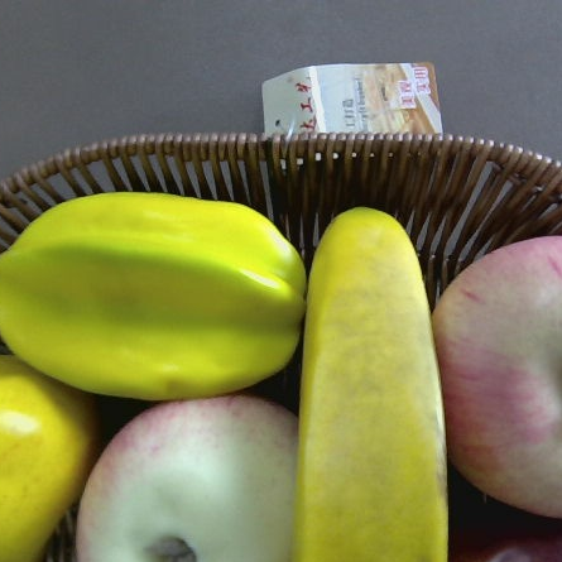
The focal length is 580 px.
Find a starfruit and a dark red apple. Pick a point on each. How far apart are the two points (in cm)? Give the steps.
Starfruit: pixel (143, 296), depth ~ 17.3 cm
Dark red apple: pixel (513, 558), depth ~ 17.2 cm
Offset in the image plane ~ 13.4 cm
Depth offset = 17.3 - 17.2 = 0.1 cm
Total distance = sqrt(offset in the image plane**2 + depth offset**2) = sqrt(13.4**2 + 0.1**2) = 13.4 cm
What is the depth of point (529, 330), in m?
0.156
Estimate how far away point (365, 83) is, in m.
0.240
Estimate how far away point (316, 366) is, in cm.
15.8
